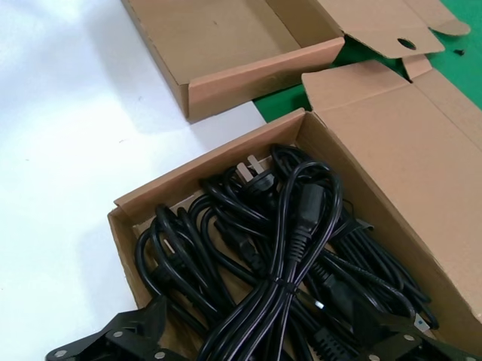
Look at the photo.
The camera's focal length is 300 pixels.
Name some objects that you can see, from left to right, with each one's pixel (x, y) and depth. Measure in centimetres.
brown cardboard box: [215, 56]; 34.1 cm
black power cable: [263, 257]; 24.5 cm
brown cardboard box: [407, 156]; 26.8 cm

